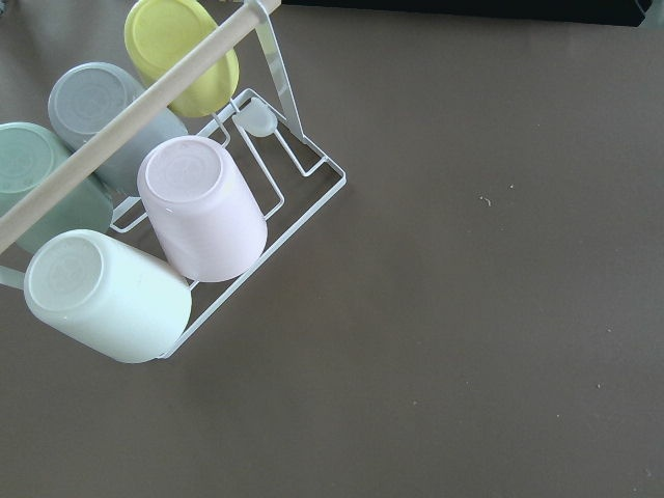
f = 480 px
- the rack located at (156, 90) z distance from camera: 27.6 cm.
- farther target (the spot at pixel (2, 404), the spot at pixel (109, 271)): The spot at pixel (2, 404).
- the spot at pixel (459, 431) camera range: 38.5 cm.
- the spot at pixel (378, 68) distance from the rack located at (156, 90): 25.4 cm.
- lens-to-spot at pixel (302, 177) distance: 44.2 cm.
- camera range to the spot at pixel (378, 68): 46.7 cm.
